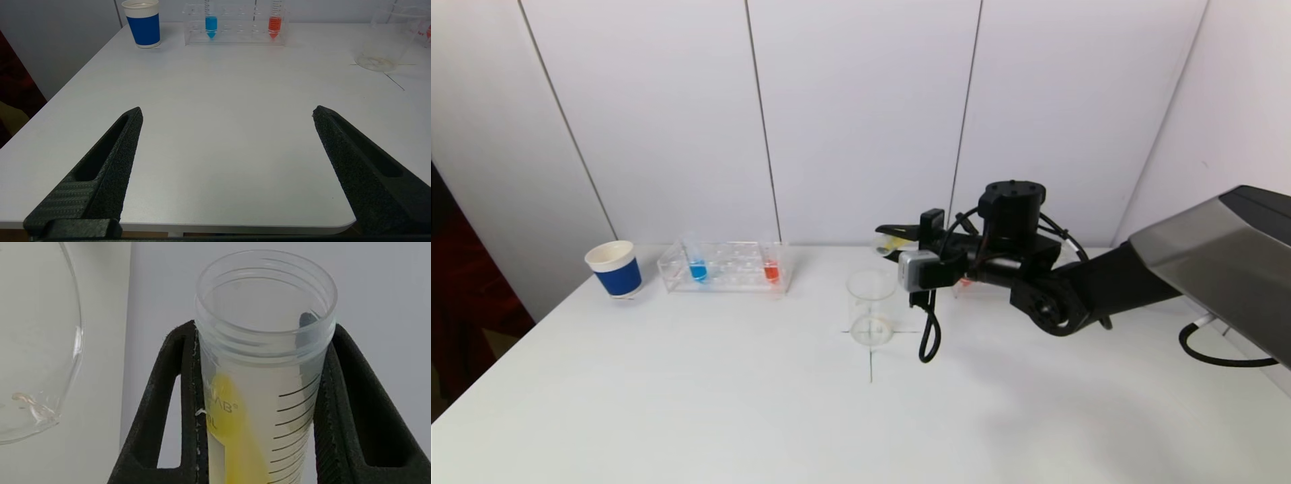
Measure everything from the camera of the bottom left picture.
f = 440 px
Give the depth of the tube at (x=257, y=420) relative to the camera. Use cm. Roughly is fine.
11 cm
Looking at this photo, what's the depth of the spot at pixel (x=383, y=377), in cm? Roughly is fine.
35 cm
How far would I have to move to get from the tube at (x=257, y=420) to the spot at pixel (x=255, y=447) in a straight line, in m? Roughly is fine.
0.01 m
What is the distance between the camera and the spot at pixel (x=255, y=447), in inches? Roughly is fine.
5 in
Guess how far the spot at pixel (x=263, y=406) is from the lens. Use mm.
109 mm
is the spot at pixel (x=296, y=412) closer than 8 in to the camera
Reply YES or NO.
YES
